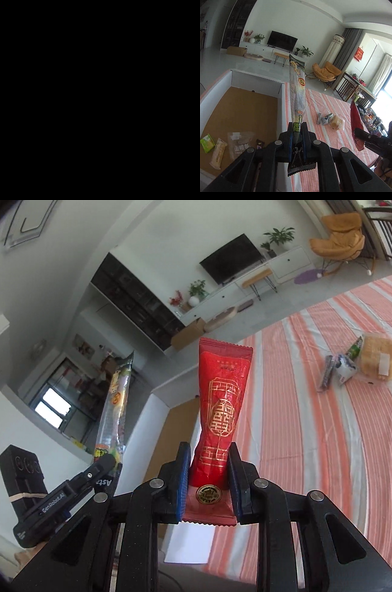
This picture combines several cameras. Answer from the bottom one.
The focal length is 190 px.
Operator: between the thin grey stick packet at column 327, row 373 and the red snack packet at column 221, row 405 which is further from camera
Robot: That's the thin grey stick packet.
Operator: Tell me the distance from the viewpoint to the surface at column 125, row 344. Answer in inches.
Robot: I'd estimate 171.9 in.
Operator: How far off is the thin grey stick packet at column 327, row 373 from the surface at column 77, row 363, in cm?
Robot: approx 610.7 cm
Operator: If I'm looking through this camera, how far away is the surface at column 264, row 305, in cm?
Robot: It's about 207.7 cm away.
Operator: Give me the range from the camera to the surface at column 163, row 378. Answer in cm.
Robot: Around 296.7 cm.
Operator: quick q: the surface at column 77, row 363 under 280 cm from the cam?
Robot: nope
